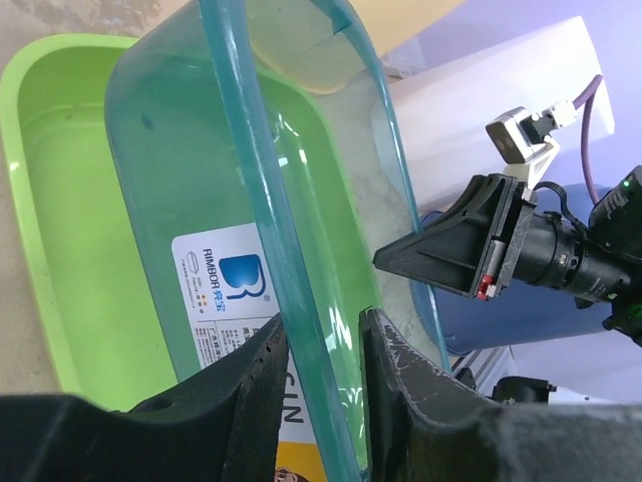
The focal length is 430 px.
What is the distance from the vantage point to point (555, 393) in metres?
0.54

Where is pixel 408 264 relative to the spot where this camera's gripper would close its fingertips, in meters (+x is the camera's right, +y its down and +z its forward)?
(0.068, -0.007, 0.201)

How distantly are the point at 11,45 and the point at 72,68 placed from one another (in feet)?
0.23

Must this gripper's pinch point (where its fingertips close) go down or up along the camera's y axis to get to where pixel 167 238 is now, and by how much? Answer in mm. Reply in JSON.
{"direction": "up", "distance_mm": 27}

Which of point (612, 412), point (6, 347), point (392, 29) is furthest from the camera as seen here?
point (392, 29)

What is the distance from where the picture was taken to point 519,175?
0.34 metres

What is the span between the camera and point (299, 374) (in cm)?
13.9

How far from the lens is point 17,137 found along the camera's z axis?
234 mm

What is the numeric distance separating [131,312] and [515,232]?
0.972 ft

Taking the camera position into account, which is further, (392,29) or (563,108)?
(392,29)

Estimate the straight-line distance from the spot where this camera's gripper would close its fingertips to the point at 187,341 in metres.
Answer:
0.06

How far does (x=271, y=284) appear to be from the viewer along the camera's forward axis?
5.91 inches

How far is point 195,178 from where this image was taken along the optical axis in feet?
0.53

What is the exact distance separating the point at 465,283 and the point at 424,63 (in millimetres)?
540

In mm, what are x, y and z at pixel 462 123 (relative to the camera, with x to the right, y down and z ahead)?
(189, -157, 560)

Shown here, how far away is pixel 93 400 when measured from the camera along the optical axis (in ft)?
0.99

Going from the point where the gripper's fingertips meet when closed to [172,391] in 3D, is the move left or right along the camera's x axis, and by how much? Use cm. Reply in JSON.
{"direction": "left", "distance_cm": 3.2}

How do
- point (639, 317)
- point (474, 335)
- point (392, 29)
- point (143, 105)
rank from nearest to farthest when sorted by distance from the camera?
point (143, 105) < point (639, 317) < point (392, 29) < point (474, 335)

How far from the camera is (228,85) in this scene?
0.451 ft

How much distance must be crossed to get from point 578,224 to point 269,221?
30.2cm

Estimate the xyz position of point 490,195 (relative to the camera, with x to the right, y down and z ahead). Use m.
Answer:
(0.131, -0.035, 0.324)

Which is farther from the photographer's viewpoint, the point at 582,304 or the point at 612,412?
the point at 582,304

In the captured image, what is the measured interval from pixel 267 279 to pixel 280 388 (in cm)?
4.2

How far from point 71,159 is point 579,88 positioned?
0.52m

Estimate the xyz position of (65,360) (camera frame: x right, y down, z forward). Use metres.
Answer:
(-0.129, 0.061, 0.226)

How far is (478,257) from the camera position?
33.4 centimetres

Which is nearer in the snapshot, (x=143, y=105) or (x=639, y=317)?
(x=143, y=105)
